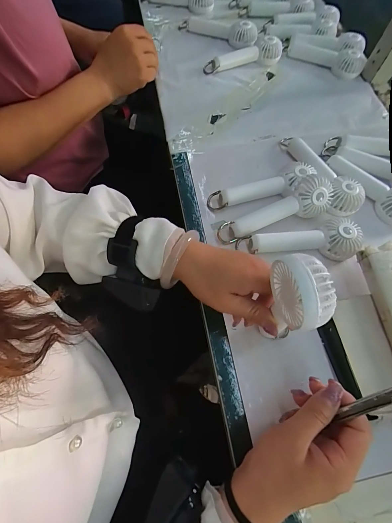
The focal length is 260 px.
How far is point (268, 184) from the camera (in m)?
0.361
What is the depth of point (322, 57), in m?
0.506
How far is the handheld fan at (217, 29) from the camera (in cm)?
54.8
